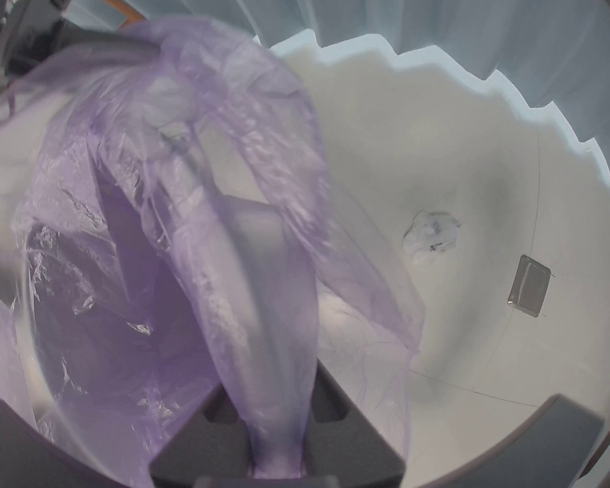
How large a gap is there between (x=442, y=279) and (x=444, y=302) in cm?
5.0

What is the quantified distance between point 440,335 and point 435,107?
53.4 centimetres

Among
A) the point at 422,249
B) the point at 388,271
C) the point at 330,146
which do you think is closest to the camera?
the point at 422,249

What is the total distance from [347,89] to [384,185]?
0.957ft

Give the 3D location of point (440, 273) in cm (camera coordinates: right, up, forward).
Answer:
(28.9, -6.2, 39.3)

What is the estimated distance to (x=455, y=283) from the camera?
38.3 centimetres

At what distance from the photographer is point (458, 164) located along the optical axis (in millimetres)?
393

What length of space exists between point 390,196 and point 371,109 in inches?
9.18

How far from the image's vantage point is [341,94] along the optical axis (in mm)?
470

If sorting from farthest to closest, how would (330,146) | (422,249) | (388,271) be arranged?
(330,146), (388,271), (422,249)

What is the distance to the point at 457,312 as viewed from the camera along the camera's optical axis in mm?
377

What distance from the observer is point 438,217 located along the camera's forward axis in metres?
0.360

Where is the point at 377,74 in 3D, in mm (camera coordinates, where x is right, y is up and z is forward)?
(214, 463, 448)

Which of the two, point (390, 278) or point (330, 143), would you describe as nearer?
point (390, 278)

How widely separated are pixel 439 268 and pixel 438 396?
304 millimetres

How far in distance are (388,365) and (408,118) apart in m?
0.556

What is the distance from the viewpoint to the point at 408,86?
426mm

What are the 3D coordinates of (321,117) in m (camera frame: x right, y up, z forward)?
(0.049, 0.329, 0.480)

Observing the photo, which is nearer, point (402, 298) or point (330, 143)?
point (402, 298)

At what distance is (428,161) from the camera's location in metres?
0.411

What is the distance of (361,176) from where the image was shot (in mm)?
448

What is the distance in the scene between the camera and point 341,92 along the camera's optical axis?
0.470 m

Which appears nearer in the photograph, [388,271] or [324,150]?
[388,271]
